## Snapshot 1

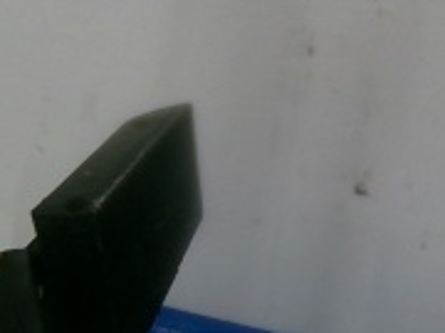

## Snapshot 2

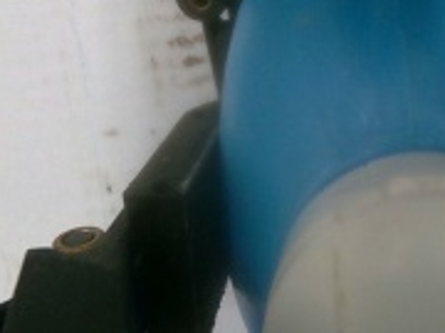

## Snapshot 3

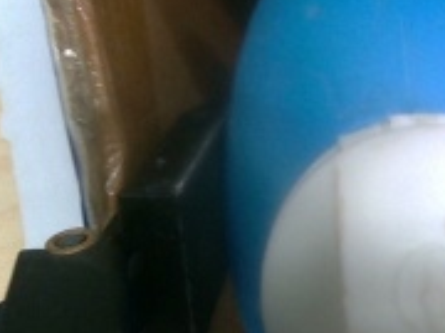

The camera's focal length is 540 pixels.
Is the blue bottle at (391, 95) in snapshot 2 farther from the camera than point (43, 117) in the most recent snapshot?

No

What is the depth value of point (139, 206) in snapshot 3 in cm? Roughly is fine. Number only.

7

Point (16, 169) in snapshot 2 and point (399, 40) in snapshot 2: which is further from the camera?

point (16, 169) in snapshot 2

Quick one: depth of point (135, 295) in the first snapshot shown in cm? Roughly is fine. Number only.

8

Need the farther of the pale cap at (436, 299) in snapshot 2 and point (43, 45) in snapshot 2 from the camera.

point (43, 45) in snapshot 2

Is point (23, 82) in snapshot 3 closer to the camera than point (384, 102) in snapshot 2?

No

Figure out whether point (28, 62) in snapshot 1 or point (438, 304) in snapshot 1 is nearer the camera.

point (438, 304) in snapshot 1

